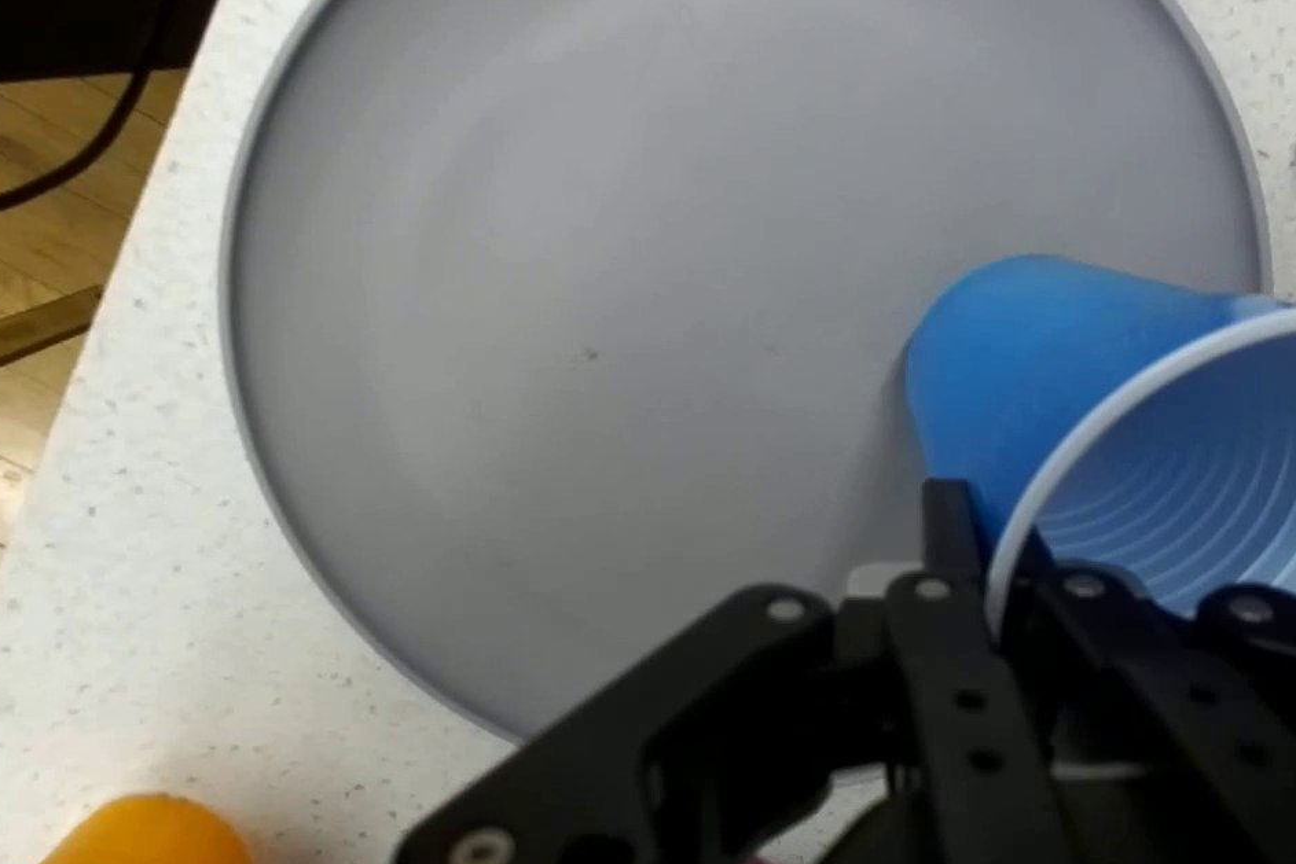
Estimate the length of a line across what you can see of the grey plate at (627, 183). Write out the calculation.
Physical size ~ 25.2 cm
Opposite edges: (246, 437), (1176, 14)
Size in the image = sqrt((1176 - 246)**2 + (437 - 14)**2) = 1022 px
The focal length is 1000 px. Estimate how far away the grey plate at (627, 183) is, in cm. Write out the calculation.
Distance = focal length * physical size / size in the image = 1000 * 25.2 / 1022 = 24.7 cm
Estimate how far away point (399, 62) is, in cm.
23.9
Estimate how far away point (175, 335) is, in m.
0.265
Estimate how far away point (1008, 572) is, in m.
0.136
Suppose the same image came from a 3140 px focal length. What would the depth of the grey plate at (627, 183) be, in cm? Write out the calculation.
Distance = focal length * physical size / size in the image = 3140 * 25.2 / 1022 = 77.4 cm
